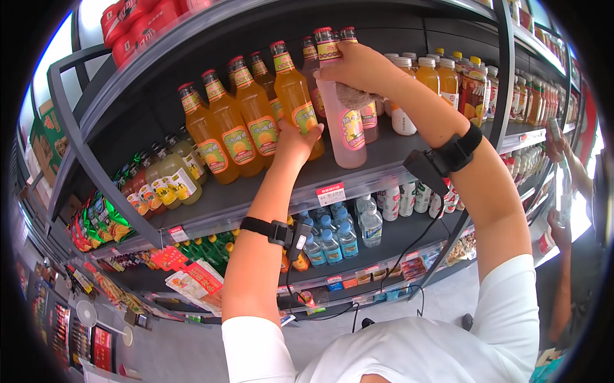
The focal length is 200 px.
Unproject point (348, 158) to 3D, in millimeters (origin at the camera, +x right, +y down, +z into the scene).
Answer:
(75, -79, 370)

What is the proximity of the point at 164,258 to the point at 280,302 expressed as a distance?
60.6cm

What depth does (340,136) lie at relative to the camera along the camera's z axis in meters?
0.326

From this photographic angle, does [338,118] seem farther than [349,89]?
Yes

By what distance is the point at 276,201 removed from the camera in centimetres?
30.7

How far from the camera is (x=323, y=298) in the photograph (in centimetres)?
91.0

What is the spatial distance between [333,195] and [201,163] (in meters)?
0.389

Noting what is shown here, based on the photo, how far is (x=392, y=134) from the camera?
0.442 meters

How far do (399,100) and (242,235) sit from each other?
0.282 meters

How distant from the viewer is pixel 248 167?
449 mm

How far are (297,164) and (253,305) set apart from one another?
0.771ft

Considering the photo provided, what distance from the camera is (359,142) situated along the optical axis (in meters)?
0.340

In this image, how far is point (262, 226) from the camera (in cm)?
28.8

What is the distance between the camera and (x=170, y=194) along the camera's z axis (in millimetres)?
410

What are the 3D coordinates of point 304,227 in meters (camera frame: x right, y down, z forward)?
(-0.009, 0.049, 0.335)

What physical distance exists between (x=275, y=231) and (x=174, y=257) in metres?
0.346

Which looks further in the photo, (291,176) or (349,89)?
(291,176)

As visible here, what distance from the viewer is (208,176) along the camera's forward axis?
50.0 cm

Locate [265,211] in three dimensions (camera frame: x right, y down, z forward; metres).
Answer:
(-0.068, 0.019, 0.296)

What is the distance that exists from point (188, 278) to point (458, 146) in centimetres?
67.4
